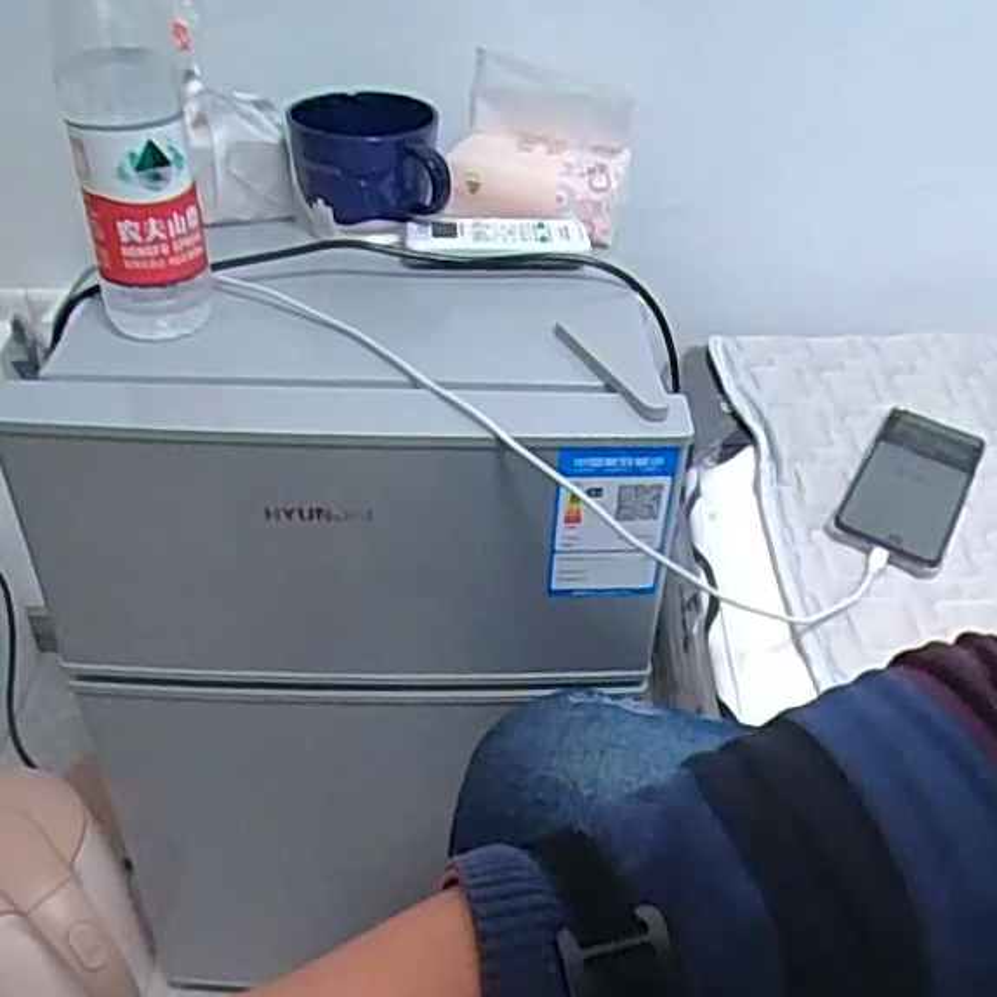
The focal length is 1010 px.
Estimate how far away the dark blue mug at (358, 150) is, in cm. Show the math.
Edges: (291, 162), (446, 162)
True span across the view ~ 10.9 cm
Span in pixels = 446 - 291 = 155 px
Distance from the camera = focal length * true span / span in pixels = 1010 * 10.9 / 155 = 71.0 cm
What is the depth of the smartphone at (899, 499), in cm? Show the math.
Edges: (934, 420), (884, 550)
True span across the view ~ 10.2 cm
Span in pixels = sqrt((934 - 884)**2 + (550 - 420)**2) = 139 px
Distance from the camera = focal length * true span / span in pixels = 1010 * 10.2 / 139 = 74.1 cm
